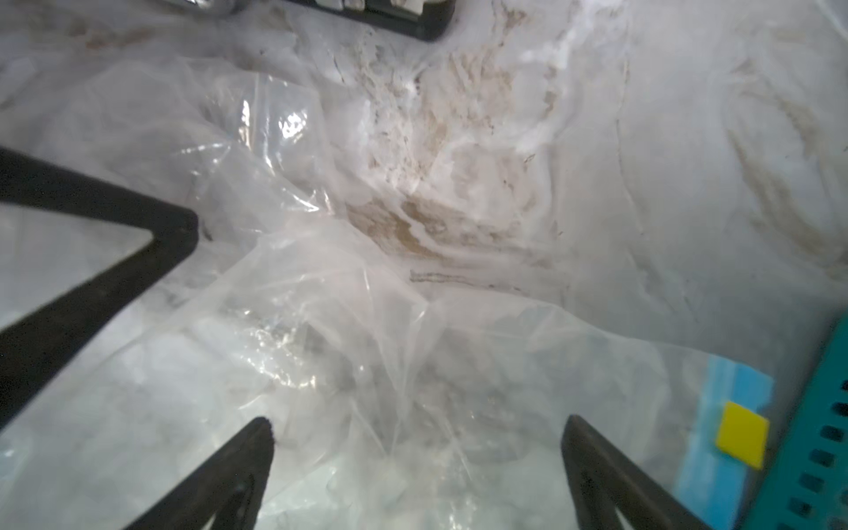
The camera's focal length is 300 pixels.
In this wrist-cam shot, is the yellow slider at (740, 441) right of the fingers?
yes
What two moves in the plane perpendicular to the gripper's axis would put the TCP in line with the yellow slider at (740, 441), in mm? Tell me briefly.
Go 147 mm to the right and 41 mm down.
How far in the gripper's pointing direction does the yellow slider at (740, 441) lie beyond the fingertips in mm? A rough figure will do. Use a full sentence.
In the pointing direction, the distance still to close between the jaws and the yellow slider at (740, 441) is 26 mm.
